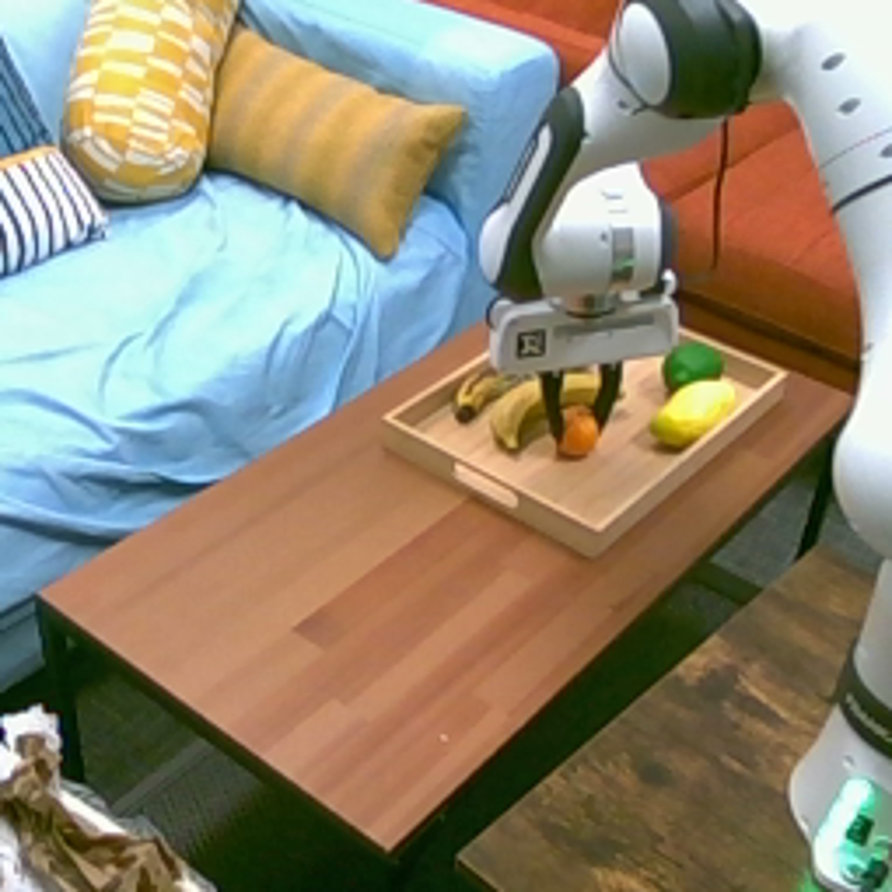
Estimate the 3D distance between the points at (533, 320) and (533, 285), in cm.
16.2
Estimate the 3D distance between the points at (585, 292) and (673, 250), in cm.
8.8
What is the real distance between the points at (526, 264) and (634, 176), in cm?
15.2
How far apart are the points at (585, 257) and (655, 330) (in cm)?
22.7
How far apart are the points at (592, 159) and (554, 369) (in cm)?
36.0
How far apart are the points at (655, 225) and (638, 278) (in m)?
0.05
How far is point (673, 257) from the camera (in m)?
1.29
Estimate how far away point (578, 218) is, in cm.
127.3
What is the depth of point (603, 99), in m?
1.12
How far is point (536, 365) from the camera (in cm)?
145.8
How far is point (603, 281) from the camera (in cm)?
128.6
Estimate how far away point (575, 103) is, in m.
1.14
